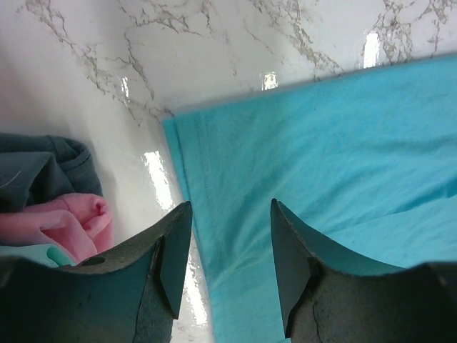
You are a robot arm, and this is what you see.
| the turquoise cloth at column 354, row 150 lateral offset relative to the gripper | right by 9.8 centimeters |
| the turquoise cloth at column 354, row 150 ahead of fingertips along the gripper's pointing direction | 7.3 centimeters |
